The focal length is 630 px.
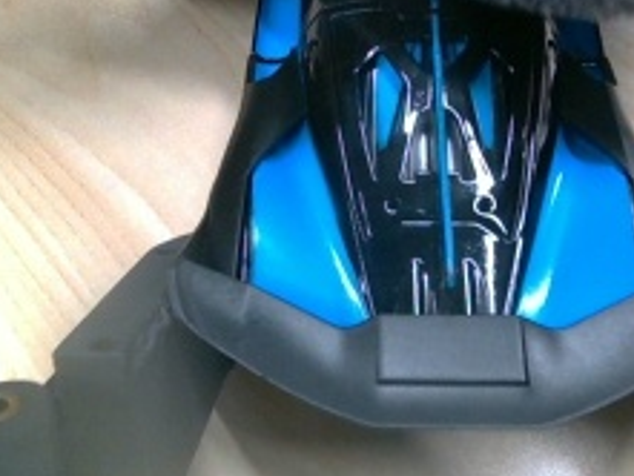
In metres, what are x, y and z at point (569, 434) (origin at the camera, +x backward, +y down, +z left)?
(-0.095, 0.031, -0.040)

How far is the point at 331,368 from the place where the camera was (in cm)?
6.4

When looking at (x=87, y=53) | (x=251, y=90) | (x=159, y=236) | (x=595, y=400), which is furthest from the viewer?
(x=87, y=53)

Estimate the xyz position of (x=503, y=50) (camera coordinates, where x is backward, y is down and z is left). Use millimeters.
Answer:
(-82, -25, -25)

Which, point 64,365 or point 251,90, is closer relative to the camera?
point 64,365

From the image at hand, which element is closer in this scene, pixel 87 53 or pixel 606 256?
pixel 606 256

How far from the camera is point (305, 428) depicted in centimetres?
10.0

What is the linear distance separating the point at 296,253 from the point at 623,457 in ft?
0.204

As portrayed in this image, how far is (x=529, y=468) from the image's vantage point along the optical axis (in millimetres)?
94

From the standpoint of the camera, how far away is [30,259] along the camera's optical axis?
0.399ft

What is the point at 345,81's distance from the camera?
0.083 metres

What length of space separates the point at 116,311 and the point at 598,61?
0.241ft

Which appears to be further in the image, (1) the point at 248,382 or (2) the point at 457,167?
(1) the point at 248,382

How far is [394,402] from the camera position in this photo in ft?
0.199

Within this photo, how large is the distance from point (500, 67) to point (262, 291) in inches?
1.69

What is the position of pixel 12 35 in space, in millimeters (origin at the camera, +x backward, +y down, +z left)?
(-153, -48, 71)

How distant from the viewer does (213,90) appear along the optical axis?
0.455 feet

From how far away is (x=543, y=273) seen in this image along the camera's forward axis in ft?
0.230

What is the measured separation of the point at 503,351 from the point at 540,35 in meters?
0.046

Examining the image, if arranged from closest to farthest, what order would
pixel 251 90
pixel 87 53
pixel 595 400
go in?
1. pixel 595 400
2. pixel 251 90
3. pixel 87 53

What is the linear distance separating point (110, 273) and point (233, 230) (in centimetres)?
5.0

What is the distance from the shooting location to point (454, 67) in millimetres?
81
